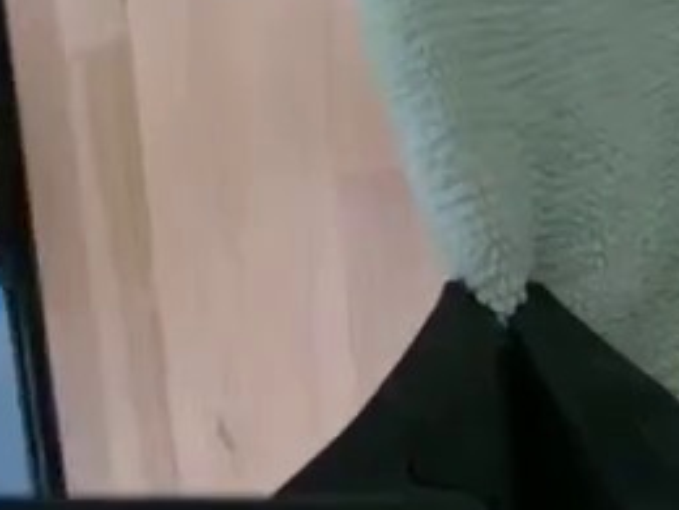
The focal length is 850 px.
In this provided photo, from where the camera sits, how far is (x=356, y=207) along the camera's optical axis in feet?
0.696

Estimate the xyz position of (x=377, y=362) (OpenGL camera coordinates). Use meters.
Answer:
(0.010, -0.027, -0.219)

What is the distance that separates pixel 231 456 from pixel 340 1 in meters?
0.151

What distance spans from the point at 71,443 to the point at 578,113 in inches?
11.90

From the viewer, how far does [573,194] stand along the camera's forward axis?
0.390ft

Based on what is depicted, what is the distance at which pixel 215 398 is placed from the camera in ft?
0.916

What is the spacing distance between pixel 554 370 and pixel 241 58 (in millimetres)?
171

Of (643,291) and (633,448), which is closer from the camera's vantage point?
(633,448)

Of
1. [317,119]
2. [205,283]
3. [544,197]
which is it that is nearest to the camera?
[544,197]

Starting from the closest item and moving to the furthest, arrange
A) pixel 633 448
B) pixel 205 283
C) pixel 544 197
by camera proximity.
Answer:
pixel 633 448 < pixel 544 197 < pixel 205 283

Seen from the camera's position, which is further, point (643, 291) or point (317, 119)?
point (317, 119)

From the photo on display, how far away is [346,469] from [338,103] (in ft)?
0.506

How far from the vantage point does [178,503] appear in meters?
0.038

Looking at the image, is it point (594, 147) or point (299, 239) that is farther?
point (299, 239)

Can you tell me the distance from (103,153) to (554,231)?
0.702ft

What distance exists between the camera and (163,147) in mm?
270

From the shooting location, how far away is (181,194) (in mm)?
268

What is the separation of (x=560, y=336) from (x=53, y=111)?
269 mm

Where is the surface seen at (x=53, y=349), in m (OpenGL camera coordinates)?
(-0.115, -0.037, -0.362)

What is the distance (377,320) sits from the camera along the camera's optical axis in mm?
216

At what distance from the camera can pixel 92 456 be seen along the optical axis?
0.356 metres

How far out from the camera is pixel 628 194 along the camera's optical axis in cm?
12.1

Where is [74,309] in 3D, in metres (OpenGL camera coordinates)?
(-0.101, -0.020, -0.340)
